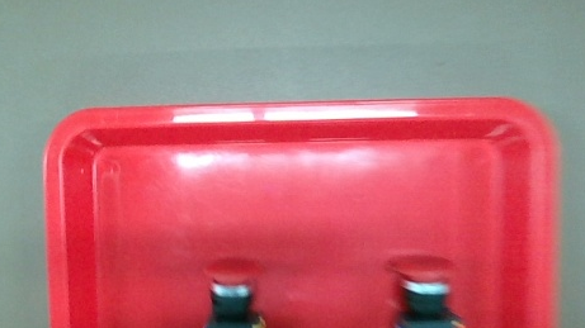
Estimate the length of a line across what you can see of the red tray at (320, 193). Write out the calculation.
Physical span: about 32.9 cm
Opposite edges: (51, 306), (555, 293)
Span in the image = sqrt((555 - 51)^2 + (306 - 293)^2) = 504 px
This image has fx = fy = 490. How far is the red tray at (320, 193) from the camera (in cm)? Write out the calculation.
Depth = focal length * physical span / span in the image = 490 * 32.9 / 504 = 32.0 cm
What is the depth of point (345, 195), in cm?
34.2
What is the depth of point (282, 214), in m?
0.345
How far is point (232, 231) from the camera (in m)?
0.348
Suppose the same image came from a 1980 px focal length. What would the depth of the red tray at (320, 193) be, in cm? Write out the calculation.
Depth = focal length * physical span / span in the image = 1980 * 32.9 / 504 = 129.2 cm
